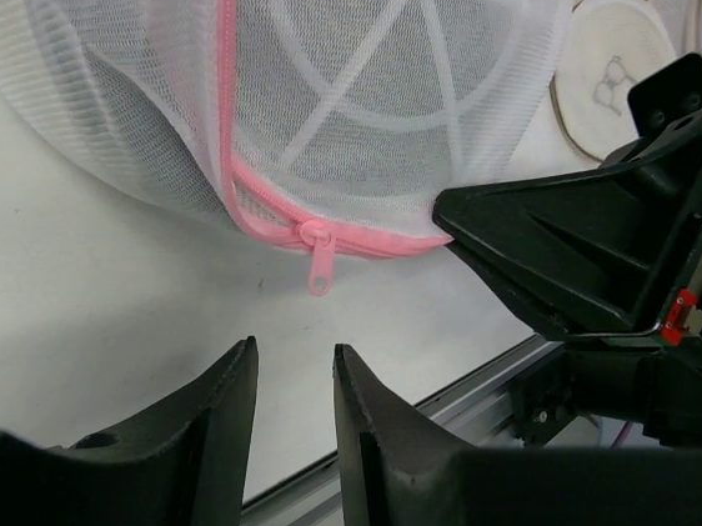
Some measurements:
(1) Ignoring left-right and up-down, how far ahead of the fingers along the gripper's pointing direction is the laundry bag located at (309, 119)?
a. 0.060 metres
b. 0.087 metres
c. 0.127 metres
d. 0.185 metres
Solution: a. 0.060 metres
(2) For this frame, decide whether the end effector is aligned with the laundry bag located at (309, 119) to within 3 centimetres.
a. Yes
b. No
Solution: b. No
